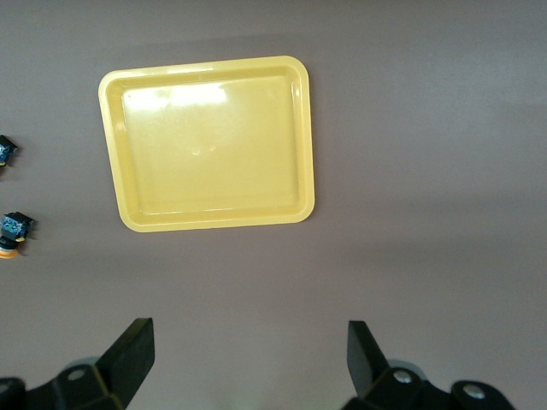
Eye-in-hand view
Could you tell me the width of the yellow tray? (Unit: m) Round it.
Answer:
0.34 metres
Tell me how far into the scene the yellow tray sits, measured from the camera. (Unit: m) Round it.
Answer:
0.56 metres
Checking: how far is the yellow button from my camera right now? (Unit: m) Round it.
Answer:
0.58 metres
